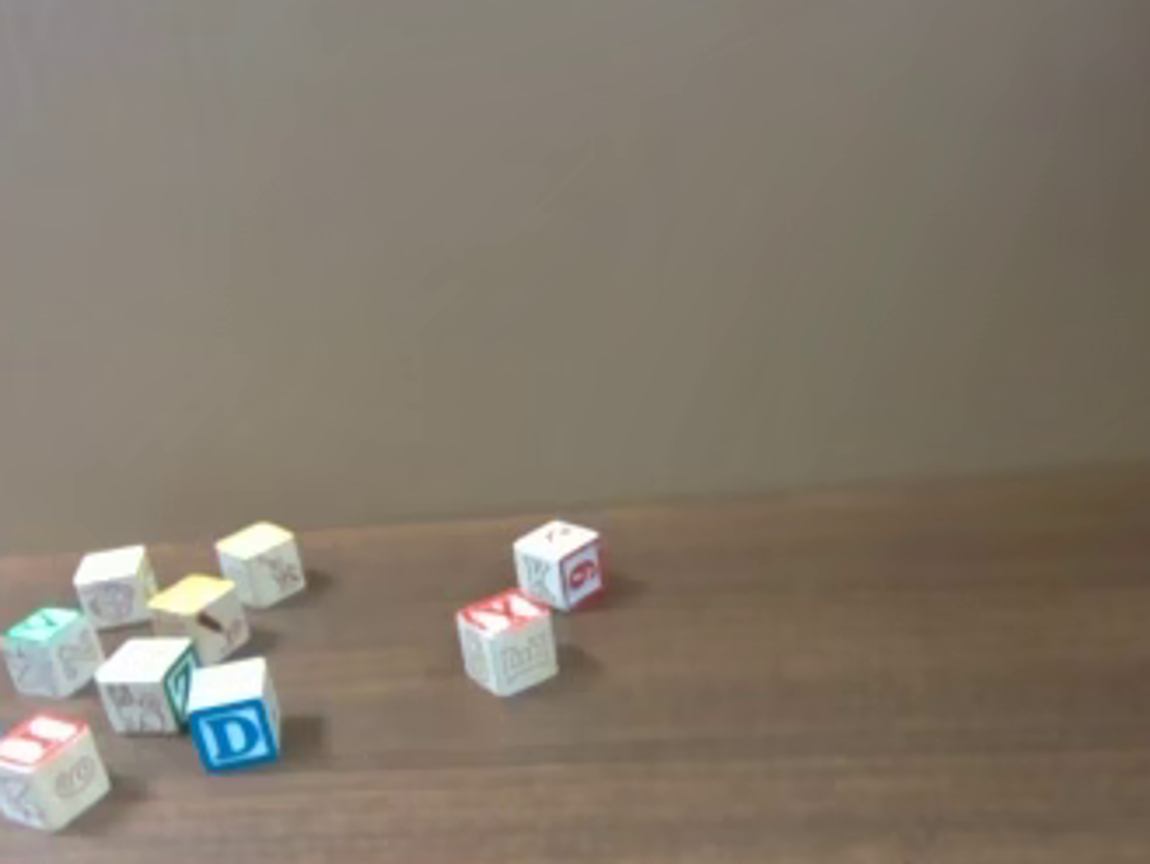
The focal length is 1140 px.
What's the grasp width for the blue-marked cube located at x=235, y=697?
That'd be about 3.5 cm.

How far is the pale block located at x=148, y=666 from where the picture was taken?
Approximately 46.5 cm.

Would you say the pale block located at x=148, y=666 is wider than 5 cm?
No

